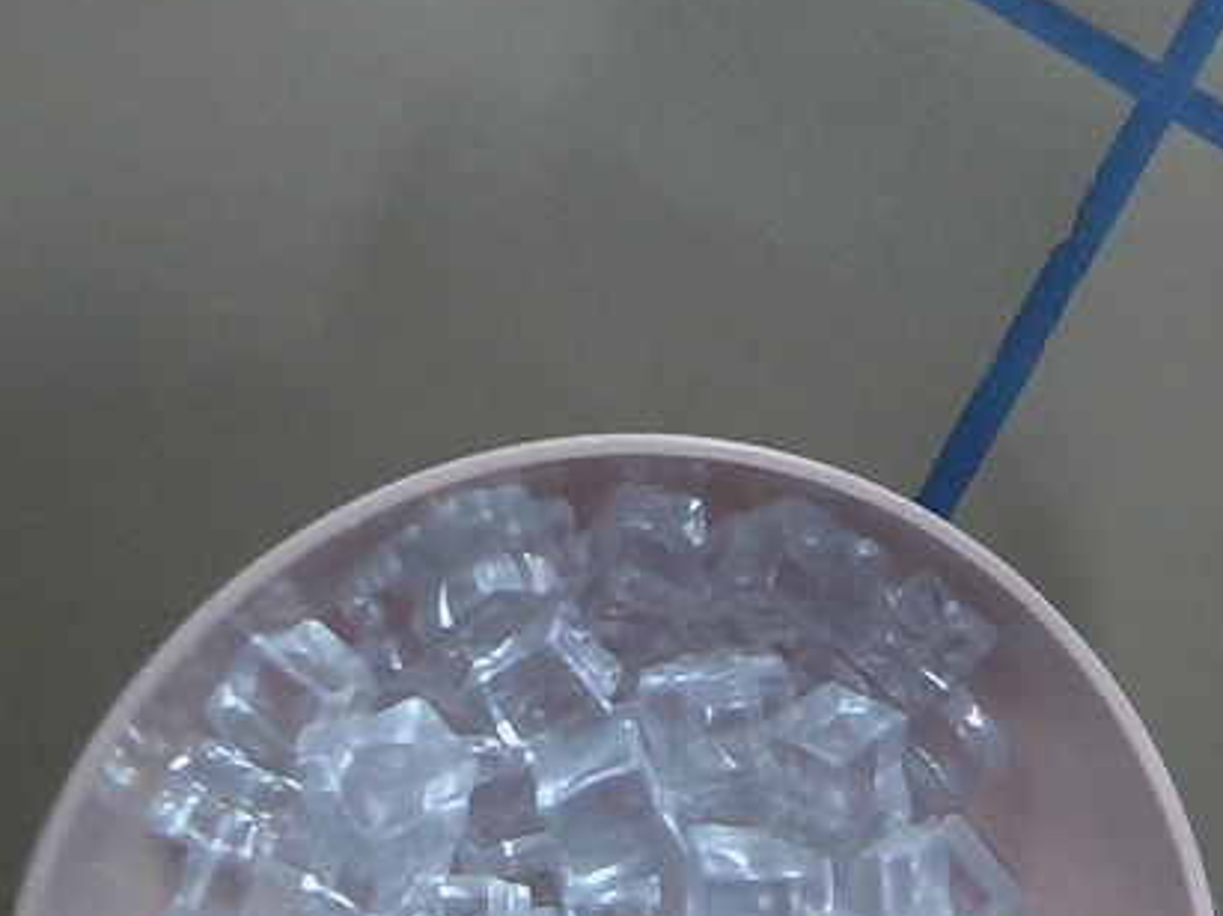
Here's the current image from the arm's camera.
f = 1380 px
The width across the ice at column 837, row 742 works out to 2 centimetres.
